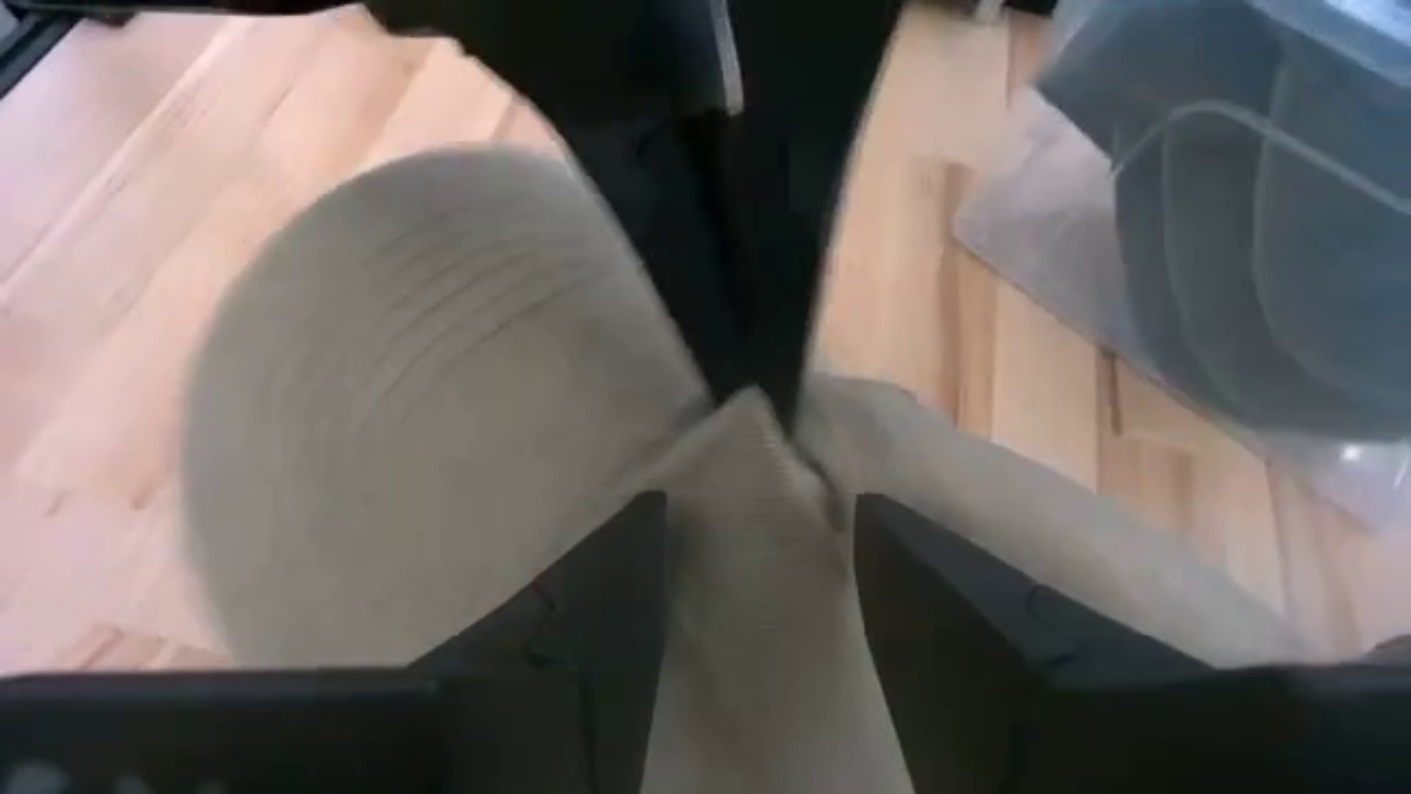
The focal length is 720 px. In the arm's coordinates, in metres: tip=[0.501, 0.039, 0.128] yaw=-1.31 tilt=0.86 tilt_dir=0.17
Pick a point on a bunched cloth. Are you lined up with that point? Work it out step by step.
Bunched cloth: at (759, 442)
Spot straight below the gripper: (772, 522)
Gap right in the picture ≈ -0.002 m
Gap up in the picture ≈ 0.011 m
Picture right, in the arm's axes = (cos(yaw), sin(yaw)) = (cos(-1.31), sin(-1.31)) = (0.258, -0.966)
Picture up, in the arm's axes = (-sin(yaw), cos(yaw)) = (0.966, 0.258)
Move = gap right × picture right + gap up × picture up = -0.002 × (0.258, -0.966) + 0.011 × (0.966, 0.258) = (0.010, 0.005) m
Goal = tip + move = (0.501, 0.039) + (0.010, 0.005) = (0.511, 0.044) m
Length of the move = √(0.010² + 0.005²) = 0.011 m
Lined up (within 0.02 m)? 0.011 < 0.02, so yes
